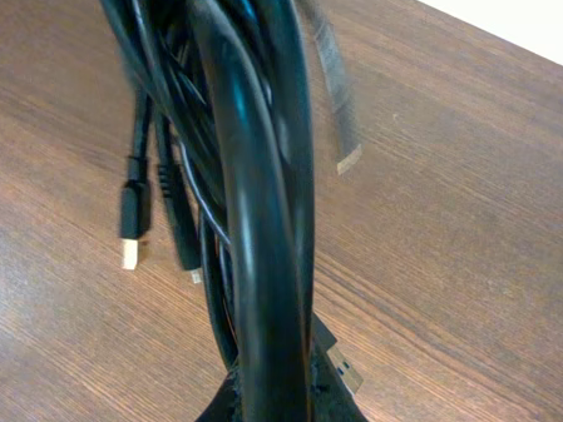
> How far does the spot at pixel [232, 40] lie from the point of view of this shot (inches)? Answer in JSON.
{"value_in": 2.8}
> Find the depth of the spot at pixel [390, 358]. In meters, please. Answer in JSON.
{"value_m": 0.365}
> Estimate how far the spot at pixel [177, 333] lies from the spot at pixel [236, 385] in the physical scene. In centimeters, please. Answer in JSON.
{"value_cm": 32.0}
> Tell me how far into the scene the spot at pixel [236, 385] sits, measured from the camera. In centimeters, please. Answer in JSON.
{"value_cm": 6.7}
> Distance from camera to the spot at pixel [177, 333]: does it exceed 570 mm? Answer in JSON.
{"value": false}
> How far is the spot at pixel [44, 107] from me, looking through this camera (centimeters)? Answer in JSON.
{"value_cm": 45.0}
